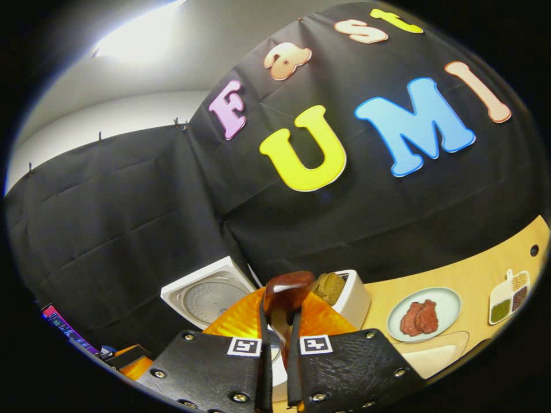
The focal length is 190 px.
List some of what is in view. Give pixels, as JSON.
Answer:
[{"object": "plate", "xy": [423, 314]}]

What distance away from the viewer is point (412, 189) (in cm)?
46.0

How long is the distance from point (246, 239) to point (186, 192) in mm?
425

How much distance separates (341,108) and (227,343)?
0.68m

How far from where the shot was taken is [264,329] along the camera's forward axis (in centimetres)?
7.2

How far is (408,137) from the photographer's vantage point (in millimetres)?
421

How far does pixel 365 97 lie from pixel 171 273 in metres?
1.18

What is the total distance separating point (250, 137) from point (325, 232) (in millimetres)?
538

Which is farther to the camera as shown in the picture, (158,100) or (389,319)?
(158,100)

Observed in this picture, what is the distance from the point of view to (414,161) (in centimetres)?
43.6

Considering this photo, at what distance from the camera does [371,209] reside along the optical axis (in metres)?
0.56

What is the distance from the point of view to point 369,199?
55.7 centimetres

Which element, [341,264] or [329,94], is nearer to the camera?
[329,94]

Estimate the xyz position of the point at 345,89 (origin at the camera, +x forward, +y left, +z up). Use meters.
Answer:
(0.478, -0.239, 0.456)

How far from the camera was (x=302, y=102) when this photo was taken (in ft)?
1.90

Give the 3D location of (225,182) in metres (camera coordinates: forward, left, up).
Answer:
(0.895, 0.249, 0.139)

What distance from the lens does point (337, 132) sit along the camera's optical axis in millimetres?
557

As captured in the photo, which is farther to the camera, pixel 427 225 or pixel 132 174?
pixel 132 174
